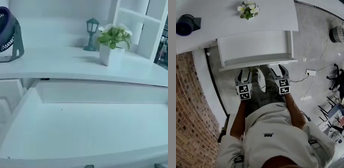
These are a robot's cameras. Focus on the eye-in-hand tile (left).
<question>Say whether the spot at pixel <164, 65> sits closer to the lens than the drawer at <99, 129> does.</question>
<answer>Nope</answer>
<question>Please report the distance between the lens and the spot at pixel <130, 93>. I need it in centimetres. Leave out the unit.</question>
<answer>40.0</answer>
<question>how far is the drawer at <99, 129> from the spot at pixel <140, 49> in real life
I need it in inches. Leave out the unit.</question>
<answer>28.6</answer>
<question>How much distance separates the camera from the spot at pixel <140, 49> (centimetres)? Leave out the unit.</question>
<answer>79.2</answer>
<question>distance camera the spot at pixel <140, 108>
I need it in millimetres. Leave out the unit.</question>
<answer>402</answer>
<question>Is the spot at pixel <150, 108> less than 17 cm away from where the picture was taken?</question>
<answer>Nope</answer>
